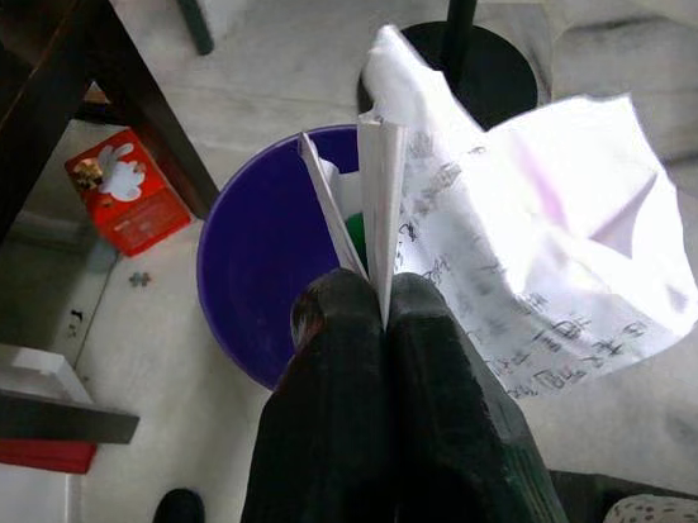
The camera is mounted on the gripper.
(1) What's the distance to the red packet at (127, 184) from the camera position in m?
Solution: The depth is 0.712 metres.
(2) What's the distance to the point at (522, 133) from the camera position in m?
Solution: The depth is 0.122 metres.
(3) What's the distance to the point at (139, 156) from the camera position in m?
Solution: The depth is 0.727 metres.
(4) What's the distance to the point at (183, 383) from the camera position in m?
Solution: The depth is 0.733 metres.
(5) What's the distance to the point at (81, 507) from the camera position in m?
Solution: The depth is 0.675 metres.
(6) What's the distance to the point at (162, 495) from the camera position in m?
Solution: The depth is 0.679 metres.
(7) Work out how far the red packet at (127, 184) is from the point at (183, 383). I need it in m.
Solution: Estimated: 0.293 metres.
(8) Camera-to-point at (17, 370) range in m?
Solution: Around 0.583 metres.
